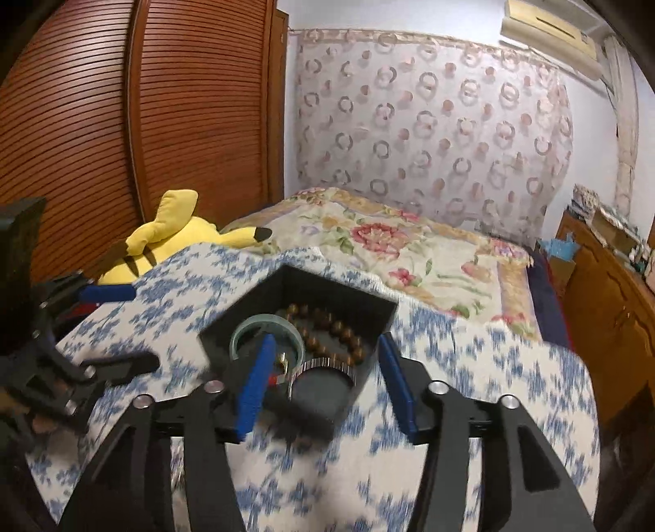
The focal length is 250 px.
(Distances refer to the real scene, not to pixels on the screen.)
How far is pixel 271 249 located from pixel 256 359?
2.658 feet

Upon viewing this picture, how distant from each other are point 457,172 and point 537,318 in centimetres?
135.3

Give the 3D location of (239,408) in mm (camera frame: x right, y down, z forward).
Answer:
(-26, 39, 64)

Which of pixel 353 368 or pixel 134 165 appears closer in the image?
pixel 353 368

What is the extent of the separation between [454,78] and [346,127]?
0.978 meters

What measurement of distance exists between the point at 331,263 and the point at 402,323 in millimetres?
471

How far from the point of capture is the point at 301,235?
1.006 m

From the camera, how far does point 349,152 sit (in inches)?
74.89

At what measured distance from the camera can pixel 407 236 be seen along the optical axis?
1.095 m

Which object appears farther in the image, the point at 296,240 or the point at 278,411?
the point at 296,240

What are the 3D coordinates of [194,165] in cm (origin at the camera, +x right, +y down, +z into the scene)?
(-52.0, -43.8, 83.1)

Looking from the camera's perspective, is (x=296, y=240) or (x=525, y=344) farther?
(x=296, y=240)

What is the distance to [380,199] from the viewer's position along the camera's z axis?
2.007m

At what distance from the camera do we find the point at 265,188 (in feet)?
4.213

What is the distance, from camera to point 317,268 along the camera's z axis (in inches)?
28.15

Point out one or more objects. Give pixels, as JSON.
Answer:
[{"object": "green bangle", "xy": [268, 327]}]

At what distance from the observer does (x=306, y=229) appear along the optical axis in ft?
3.437

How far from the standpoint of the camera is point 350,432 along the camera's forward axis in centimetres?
17.6
